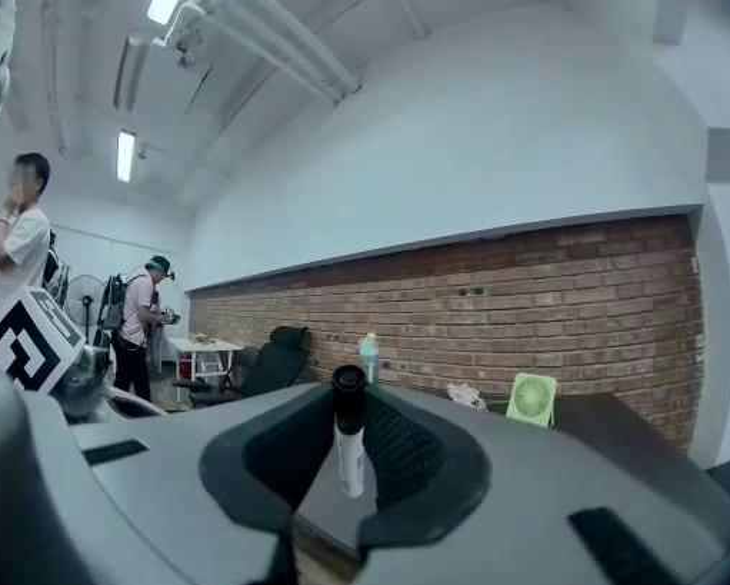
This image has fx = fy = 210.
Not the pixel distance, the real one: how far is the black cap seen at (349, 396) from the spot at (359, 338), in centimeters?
About 115 centimeters
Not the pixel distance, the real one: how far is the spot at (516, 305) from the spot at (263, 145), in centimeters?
About 290 centimeters
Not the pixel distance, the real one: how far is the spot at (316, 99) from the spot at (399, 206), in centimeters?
About 170 centimeters
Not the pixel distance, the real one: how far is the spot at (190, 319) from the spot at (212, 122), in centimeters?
About 328 centimeters
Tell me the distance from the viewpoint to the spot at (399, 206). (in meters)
About 1.02 meters
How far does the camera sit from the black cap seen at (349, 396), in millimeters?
About 101 millimeters
